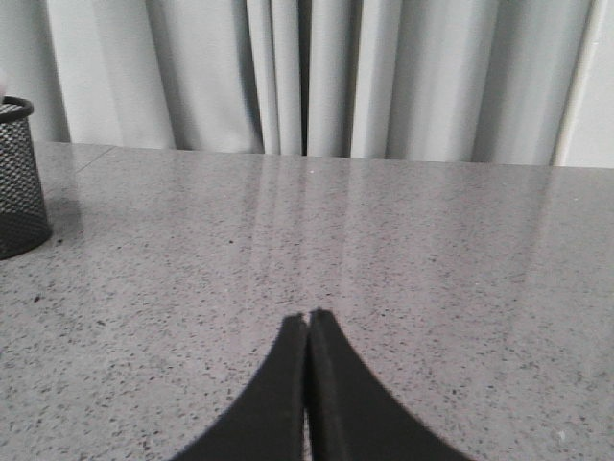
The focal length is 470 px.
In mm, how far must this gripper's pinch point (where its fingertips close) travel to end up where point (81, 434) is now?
138

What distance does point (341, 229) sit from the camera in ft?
1.316

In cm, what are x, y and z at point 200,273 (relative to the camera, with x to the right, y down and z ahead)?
(-7.5, 3.6, 32.2)

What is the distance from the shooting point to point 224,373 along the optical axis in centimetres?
23.4

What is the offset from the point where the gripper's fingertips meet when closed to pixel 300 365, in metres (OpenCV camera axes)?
(-0.002, -0.005, -0.031)

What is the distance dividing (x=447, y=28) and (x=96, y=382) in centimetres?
52.3

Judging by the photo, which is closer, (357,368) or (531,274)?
(357,368)

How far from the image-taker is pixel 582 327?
0.284 meters

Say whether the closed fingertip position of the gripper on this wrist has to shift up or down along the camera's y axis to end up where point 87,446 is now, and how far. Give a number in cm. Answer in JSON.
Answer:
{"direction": "down", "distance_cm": 6.0}

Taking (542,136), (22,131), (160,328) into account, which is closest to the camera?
(160,328)

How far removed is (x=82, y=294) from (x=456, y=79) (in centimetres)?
48.2

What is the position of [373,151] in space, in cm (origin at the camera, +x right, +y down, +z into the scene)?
(8.3, -9.1, 61.5)

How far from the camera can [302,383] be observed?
8.2 cm

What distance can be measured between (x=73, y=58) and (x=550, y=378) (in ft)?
1.902

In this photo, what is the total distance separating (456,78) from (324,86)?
0.529ft

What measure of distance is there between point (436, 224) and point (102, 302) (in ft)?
0.904

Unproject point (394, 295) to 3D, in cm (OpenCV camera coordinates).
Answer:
(5.5, 4.9, 30.8)

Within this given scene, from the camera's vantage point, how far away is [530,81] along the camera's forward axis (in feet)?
1.921

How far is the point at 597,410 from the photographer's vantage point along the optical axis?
22.3cm

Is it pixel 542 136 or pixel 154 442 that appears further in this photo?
pixel 542 136

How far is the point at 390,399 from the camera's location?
0.247ft

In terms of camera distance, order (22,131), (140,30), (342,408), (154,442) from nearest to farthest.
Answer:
(342,408), (154,442), (22,131), (140,30)

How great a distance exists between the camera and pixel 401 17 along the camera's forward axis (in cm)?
56.8

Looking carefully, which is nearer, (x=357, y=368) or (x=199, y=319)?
(x=357, y=368)

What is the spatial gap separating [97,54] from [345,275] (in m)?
0.421

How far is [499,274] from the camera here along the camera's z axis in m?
0.339

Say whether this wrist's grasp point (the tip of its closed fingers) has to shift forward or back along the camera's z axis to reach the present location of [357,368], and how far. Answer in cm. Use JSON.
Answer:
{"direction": "back", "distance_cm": 3.2}
